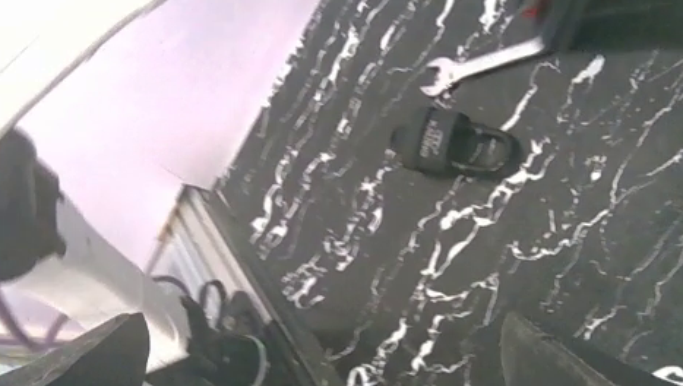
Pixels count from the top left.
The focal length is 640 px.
- straight-line distance the wrench at [487, 62] to the black padlock at [451, 146]: 8.4 centimetres
- nearest pick (the surface at [664, 297], the black padlock at [451, 146]): The surface at [664, 297]
- est. distance the surface at [424, 344] to the surface at [145, 297]: 23.4 centimetres
- distance camera to the wrench at [487, 62]: 55.9 centimetres
- the surface at [392, 56] depth from viewpoint: 65.8 centimetres
- camera distance the surface at [160, 24] minus the surface at [145, 297]: 26.5 centimetres
